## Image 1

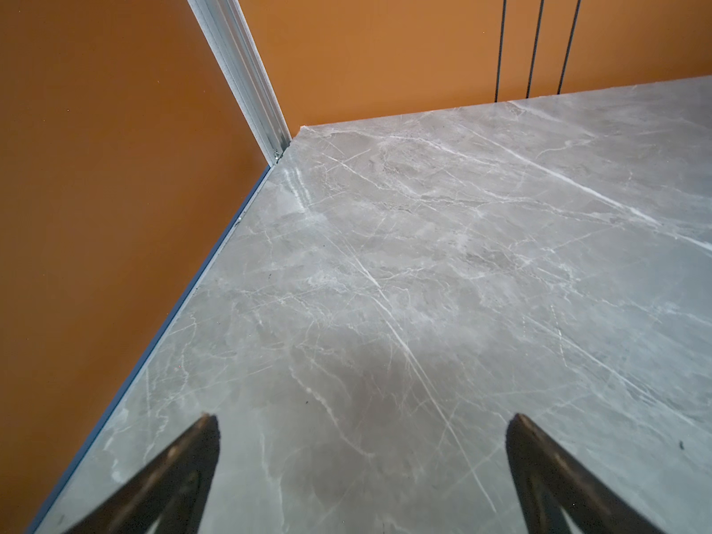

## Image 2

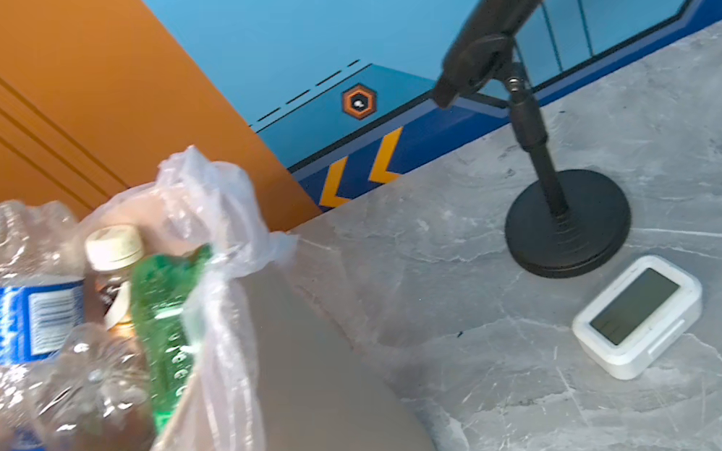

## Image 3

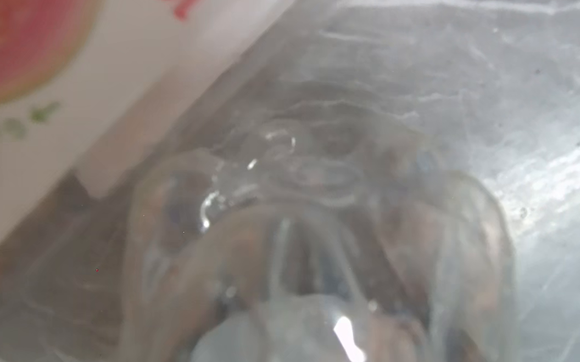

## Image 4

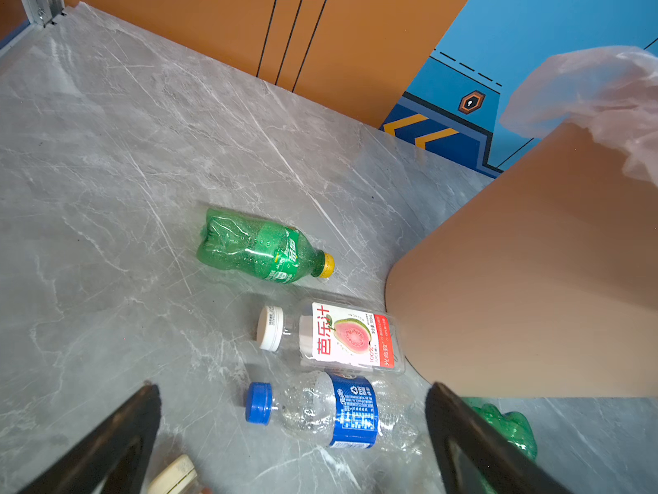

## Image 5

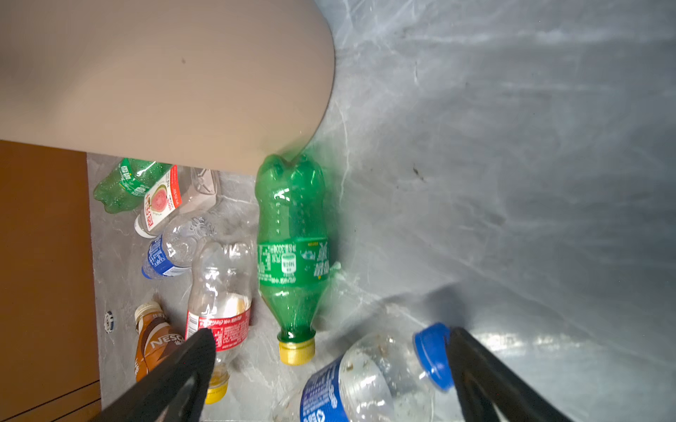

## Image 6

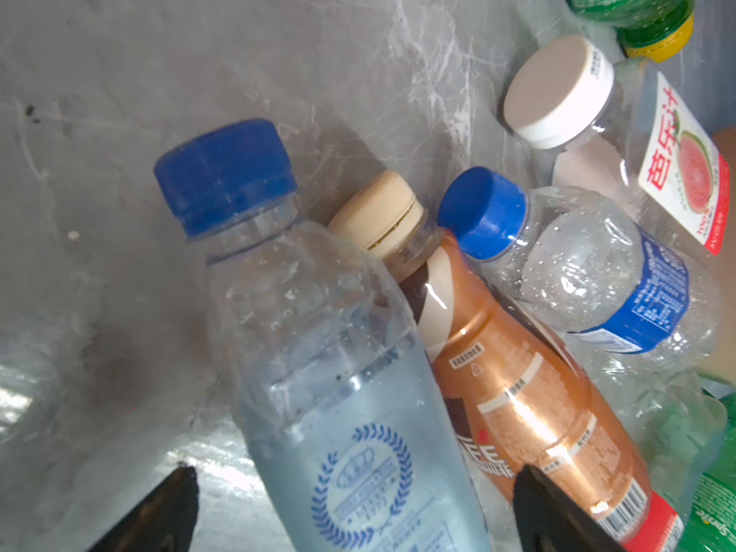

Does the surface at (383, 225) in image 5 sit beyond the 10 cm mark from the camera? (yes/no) yes
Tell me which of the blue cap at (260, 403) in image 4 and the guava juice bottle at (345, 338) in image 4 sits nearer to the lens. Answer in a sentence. Weighing the blue cap at (260, 403) in image 4 against the guava juice bottle at (345, 338) in image 4 for camera distance, the nearer is the blue cap.
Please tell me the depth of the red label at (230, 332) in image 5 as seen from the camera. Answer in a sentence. The red label at (230, 332) in image 5 is at a depth of 23.7 cm.
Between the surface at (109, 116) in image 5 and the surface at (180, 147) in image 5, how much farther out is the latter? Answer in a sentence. With the surface at (109, 116) in image 5 set to zero depth, the surface at (180, 147) in image 5 sits at 4.2 cm.
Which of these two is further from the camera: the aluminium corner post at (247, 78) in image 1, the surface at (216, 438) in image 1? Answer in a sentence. Comparing the surface at (216, 438) in image 1 and the aluminium corner post at (247, 78) in image 1, the more distant object is the aluminium corner post at (247, 78) in image 1.
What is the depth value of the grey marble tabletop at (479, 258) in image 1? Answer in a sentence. Seen from the camera, the grey marble tabletop at (479, 258) in image 1 lies at a depth of 24.2 cm.
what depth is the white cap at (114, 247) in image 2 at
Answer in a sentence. From the look of it, the white cap at (114, 247) in image 2 is 31.1 cm from the camera.
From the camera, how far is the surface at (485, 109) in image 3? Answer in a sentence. Along the camera's viewing axis, the surface at (485, 109) in image 3 is 8.3 cm out.
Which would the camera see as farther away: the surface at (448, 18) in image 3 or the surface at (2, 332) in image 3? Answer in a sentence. Of the surface at (448, 18) in image 3 and the surface at (2, 332) in image 3, the camera is farther from the surface at (2, 332) in image 3.
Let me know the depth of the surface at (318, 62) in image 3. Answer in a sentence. The distance between the lens and the surface at (318, 62) in image 3 is 8.6 cm.
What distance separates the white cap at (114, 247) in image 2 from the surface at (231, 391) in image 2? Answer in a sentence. The segment joining the white cap at (114, 247) in image 2 and the surface at (231, 391) in image 2 has a length of 17.1 cm.
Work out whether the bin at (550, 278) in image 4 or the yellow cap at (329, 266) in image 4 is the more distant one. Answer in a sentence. Comparing the yellow cap at (329, 266) in image 4 and the bin at (550, 278) in image 4, the more distant object is the yellow cap.
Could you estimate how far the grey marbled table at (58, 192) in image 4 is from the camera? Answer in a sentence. The grey marbled table at (58, 192) in image 4 has a depth from the camera of 25.6 cm.
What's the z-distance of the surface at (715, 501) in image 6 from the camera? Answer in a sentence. The depth at the surface at (715, 501) in image 6 is 23.2 cm.
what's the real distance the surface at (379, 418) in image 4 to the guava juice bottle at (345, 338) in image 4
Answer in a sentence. A straight line from the surface at (379, 418) in image 4 to the guava juice bottle at (345, 338) in image 4 would be 7.0 cm long.
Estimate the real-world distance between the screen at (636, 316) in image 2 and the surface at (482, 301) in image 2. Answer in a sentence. The actual distance between the screen at (636, 316) in image 2 and the surface at (482, 301) in image 2 is close to 14.5 cm.
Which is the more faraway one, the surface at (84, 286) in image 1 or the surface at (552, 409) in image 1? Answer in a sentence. Ranking the surface at (84, 286) in image 1 and the surface at (552, 409) in image 1 by depth, the farther comes out as the surface at (84, 286) in image 1.
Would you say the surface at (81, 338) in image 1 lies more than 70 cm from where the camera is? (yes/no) no
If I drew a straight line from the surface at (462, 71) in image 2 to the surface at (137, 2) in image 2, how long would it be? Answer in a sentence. In the real scene, the surface at (462, 71) in image 2 and the surface at (137, 2) in image 2 are separated by 36.8 cm, point to point.
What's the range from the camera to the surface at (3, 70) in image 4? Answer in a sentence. From the lens, the surface at (3, 70) in image 4 is about 28.3 cm away.
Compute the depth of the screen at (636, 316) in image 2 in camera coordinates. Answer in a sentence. Looking through the camera, the screen at (636, 316) in image 2 is about 36.4 cm away.
